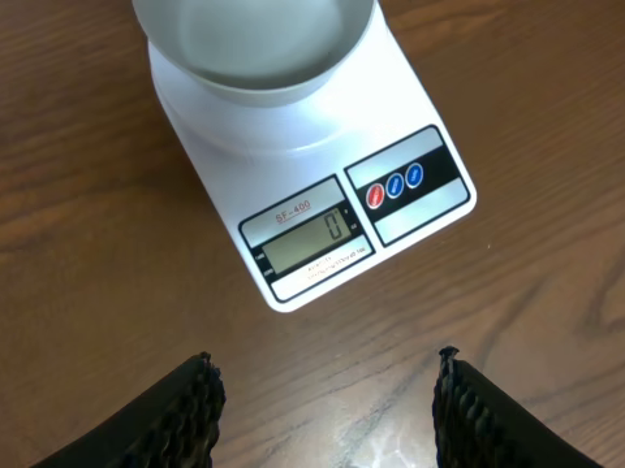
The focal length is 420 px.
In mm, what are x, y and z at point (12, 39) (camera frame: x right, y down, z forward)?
(-196, -128, 284)

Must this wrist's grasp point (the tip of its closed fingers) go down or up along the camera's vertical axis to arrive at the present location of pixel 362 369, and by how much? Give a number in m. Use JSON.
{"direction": "down", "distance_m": 0.053}

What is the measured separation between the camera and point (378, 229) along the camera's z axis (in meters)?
0.263

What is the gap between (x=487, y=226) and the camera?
0.932ft

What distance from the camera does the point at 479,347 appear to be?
0.273m

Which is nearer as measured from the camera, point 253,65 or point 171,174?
point 253,65

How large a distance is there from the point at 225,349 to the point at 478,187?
0.199 meters

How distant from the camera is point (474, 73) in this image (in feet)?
0.978

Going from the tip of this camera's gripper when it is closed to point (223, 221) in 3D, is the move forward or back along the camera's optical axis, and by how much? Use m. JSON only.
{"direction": "forward", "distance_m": 0.159}

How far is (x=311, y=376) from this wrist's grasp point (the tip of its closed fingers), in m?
0.179

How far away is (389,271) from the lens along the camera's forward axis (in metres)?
0.277

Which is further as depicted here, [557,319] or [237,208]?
[557,319]

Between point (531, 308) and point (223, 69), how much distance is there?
250mm

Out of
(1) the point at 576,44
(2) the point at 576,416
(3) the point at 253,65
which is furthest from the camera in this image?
(1) the point at 576,44

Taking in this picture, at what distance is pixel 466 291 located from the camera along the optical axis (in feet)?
0.911

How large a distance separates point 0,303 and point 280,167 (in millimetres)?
189

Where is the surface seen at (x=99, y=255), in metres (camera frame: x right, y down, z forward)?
(-0.132, 0.013, 0.269)

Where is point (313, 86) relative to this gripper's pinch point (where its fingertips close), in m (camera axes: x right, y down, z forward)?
(-0.003, -0.109, 0.120)

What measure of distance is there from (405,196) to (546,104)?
0.135 meters

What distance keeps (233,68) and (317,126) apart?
0.059 meters

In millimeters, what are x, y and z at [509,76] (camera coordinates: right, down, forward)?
(143, -115, 299)

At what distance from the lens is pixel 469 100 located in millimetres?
295

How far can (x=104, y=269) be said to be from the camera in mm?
268

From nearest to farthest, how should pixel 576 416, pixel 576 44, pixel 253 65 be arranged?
pixel 253 65 → pixel 576 416 → pixel 576 44

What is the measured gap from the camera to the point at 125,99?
0.927 ft

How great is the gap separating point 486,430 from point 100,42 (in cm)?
32.0
